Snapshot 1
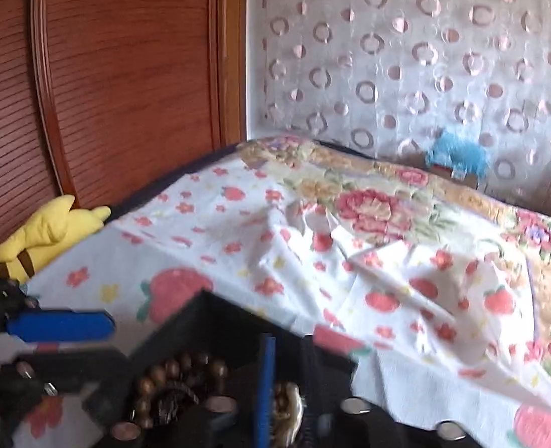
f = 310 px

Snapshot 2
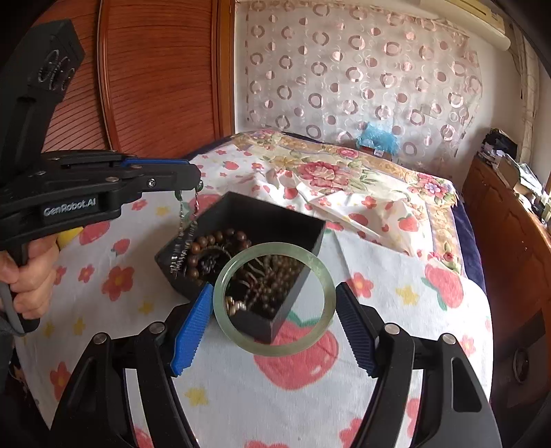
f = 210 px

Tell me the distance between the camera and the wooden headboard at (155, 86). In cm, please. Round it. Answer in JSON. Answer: {"answer_cm": 68}
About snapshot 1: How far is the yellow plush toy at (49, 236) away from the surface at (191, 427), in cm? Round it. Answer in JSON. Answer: {"answer_cm": 62}
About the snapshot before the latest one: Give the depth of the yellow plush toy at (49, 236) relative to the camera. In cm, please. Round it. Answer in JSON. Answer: {"answer_cm": 50}
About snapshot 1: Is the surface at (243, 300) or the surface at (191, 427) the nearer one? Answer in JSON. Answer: {"answer": "surface at (191, 427)"}
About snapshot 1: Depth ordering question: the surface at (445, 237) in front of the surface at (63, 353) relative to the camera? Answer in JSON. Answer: {"answer": false}
